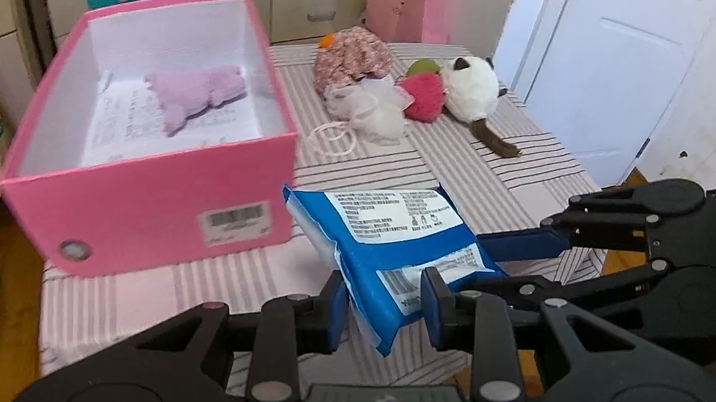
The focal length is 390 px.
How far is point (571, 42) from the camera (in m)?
0.829
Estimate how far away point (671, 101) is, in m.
1.180
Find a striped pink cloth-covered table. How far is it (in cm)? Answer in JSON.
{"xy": [509, 174], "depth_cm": 41.7}
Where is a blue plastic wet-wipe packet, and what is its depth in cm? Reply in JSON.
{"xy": [389, 247], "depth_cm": 17.6}
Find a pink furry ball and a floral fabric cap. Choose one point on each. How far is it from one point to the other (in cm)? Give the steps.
Pink furry ball: at (425, 96), depth ~ 43.5 cm
Floral fabric cap: at (352, 57), depth ~ 44.5 cm
Gap in the image plane ~ 9.9 cm
Depth gap = 44.5 - 43.5 = 1.0 cm
Straight-line distance = sqrt(gap in the image plane**2 + depth gap**2) = sqrt(9.9**2 + 1.0**2) = 10.0 cm
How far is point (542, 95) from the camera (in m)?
0.938
